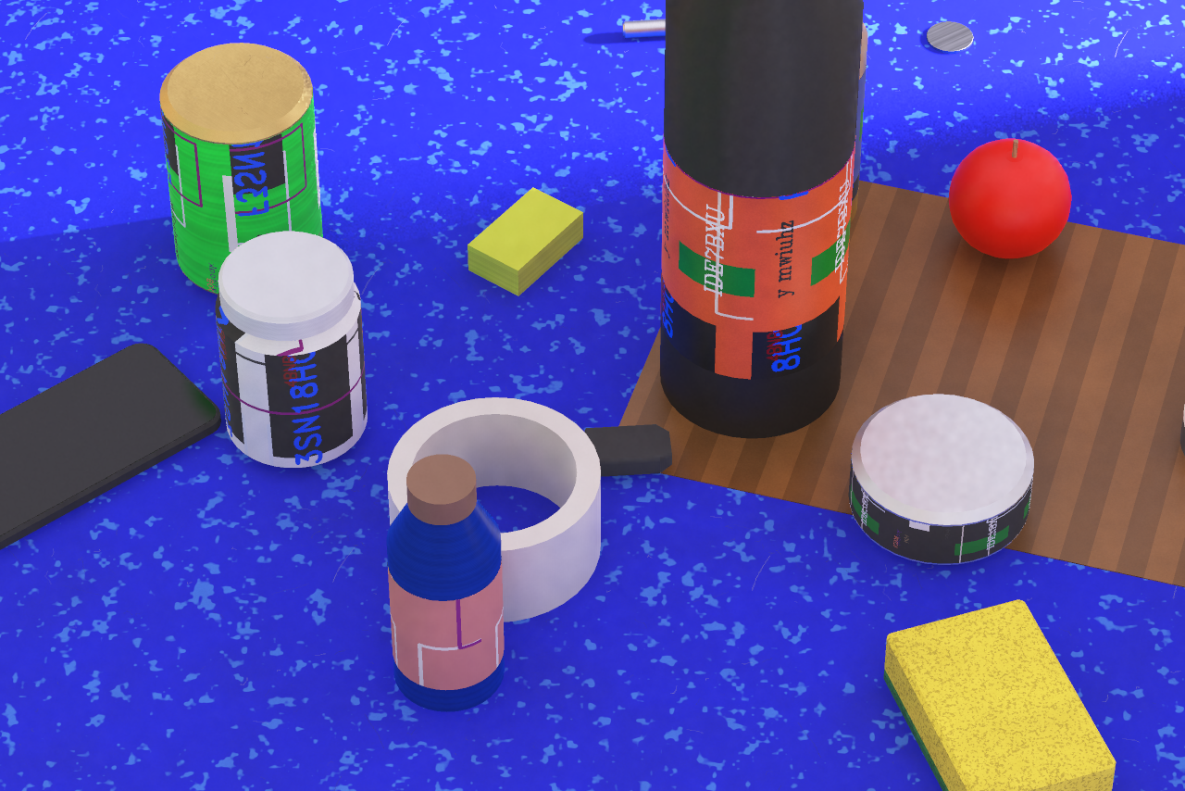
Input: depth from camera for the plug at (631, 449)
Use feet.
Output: Maybe 6.0 ft.
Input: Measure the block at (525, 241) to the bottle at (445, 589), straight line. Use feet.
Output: Roughly 1.0 ft in a straight line.
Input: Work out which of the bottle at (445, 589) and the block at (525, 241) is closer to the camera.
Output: I'd say the bottle.
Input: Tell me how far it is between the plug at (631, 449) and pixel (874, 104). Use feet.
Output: Straight line: 1.0 ft.
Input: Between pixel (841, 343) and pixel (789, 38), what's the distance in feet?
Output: Just about 0.7 ft.
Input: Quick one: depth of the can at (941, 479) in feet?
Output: 5.8 ft, roughly.
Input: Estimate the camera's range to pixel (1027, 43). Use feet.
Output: The camera is 6.7 ft from pixel (1027, 43).
